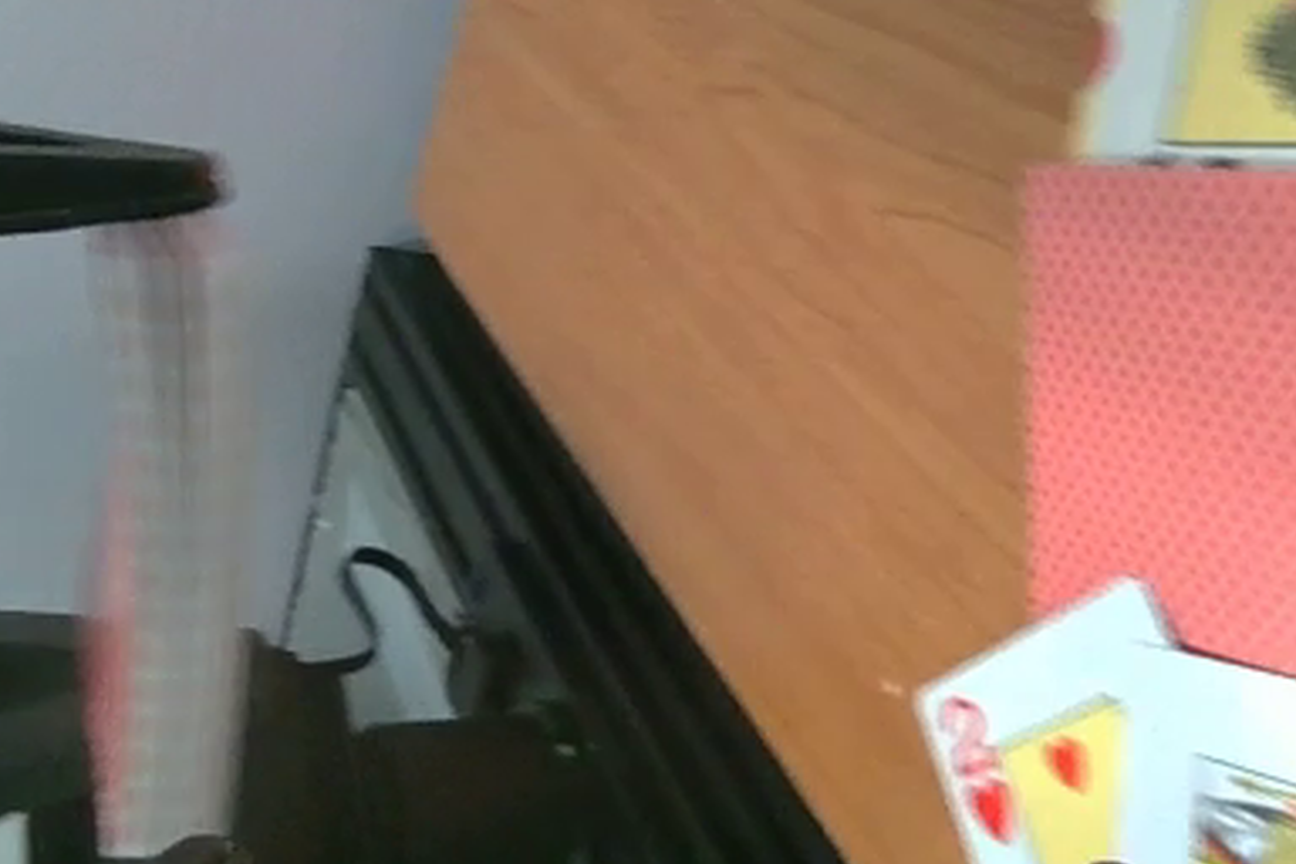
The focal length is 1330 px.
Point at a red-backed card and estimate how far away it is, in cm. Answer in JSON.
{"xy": [1206, 308], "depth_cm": 19.7}
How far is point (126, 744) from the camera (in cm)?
13.3
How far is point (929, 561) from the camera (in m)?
0.273
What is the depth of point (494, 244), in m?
0.469
